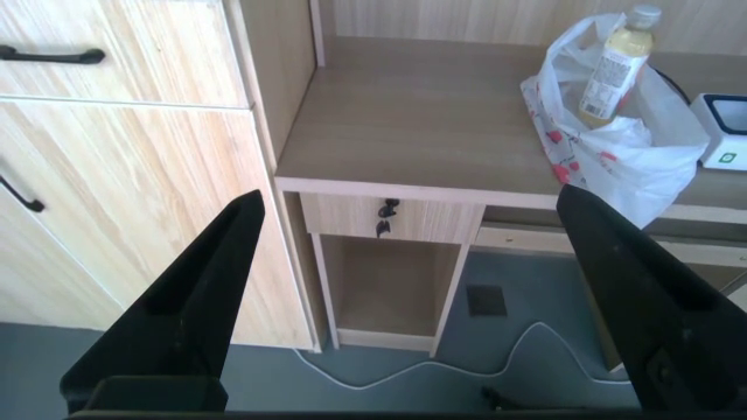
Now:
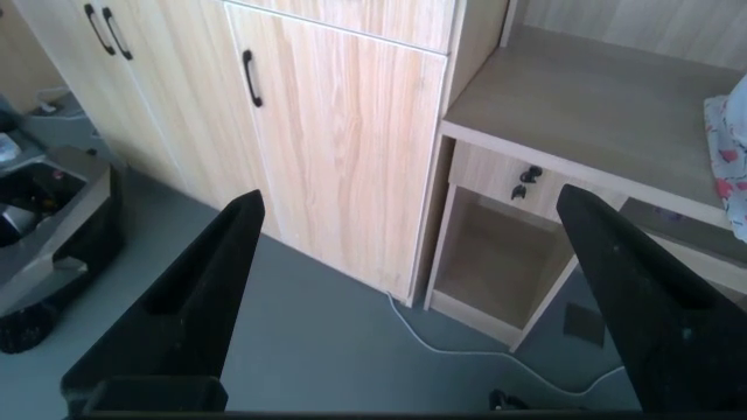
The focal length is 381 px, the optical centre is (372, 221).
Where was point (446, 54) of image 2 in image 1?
[249, 107]
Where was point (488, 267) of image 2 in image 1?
[384, 283]
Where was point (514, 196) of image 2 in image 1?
[379, 232]
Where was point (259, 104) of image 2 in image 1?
[40, 208]
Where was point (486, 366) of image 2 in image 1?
[412, 383]
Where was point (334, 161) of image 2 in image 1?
[170, 245]
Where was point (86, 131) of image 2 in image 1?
out of view
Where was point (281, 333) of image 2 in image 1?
out of view
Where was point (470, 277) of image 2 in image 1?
[370, 299]
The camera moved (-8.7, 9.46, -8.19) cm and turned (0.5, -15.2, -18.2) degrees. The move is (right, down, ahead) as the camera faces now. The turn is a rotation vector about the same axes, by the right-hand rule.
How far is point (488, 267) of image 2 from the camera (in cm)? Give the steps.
Same point in image 1: (384, 283)
Lens distortion: small
With the camera's turn undone = (384, 283) rotated by (-0.5, 15.2, 18.2) degrees = (465, 306)
Shift in y = 306 − 267 = 39 px
Pixels from centre = 306 − 221 = 85 px
Depth = (focal length × move down − pixels from centre × move ahead) ÷ shift = (381 × 9.46 − 85 × (-8.19)) ÷ 39 = (3604.26 − (-696.15)) ÷ 39 = 4300.41 ÷ 39 = 110.3 cm
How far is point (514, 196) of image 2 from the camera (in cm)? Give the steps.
Same point in image 1: (379, 232)
Lens distortion: small
With the camera's turn undone = (379, 232) rotated by (-0.5, 15.2, 18.2) degrees = (477, 254)
Shift in y = 254 − 196 = 58 px
Pixels from centre = 254 − 221 = 33 px
Depth = (focal length × move down − pixels from centre × move ahead) ÷ shift = (381 × 9.46 − 33 × (-8.19)) ÷ 58 = (3604.26 − (-270.27)) ÷ 58 = 3874.53 ÷ 58 = 66.8 cm
